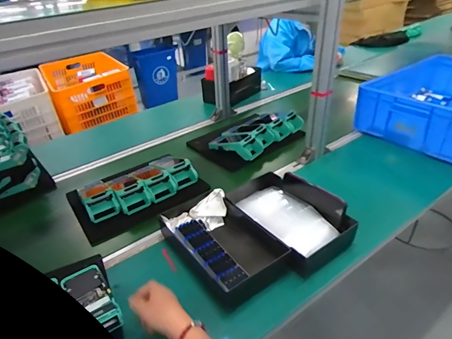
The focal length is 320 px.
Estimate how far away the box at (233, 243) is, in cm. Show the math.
Edges: (186, 201), (266, 284)
Real size ~ 24.7 cm
Apparent size = sqrt((266 - 186)**2 + (284 - 201)**2) = 115 px
Distance from the camera = focal length * real size / apparent size = 320 * 24.7 / 115 = 68.7 cm
